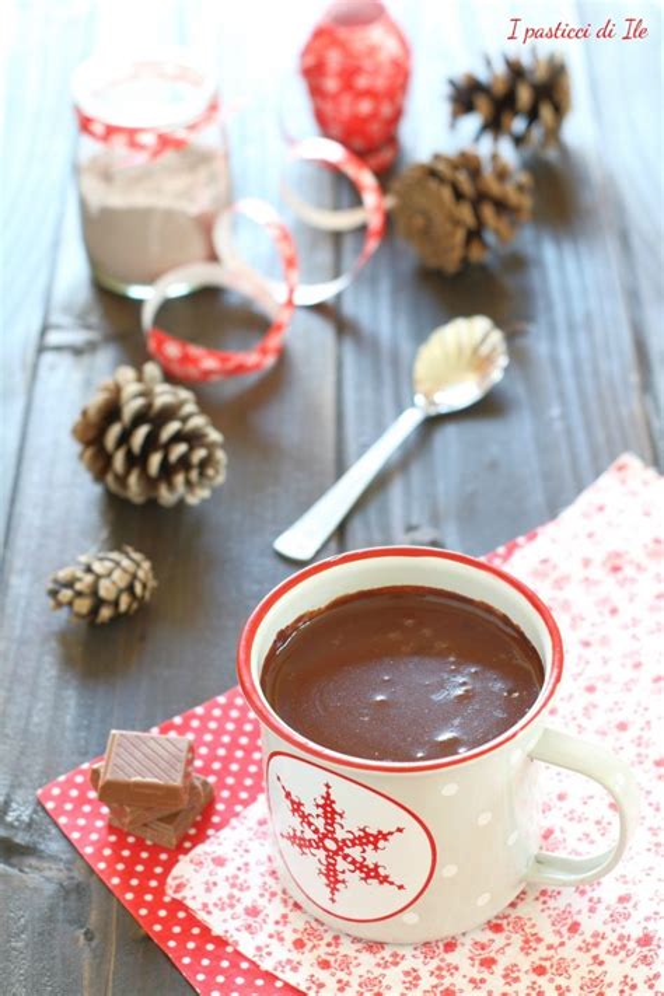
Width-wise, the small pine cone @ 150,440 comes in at 5cm.
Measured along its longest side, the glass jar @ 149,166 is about 9cm.
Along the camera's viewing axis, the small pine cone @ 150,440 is 75cm out.
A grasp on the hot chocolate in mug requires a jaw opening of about 9cm.
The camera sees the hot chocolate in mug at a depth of 58cm.
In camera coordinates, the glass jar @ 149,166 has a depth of 82cm.
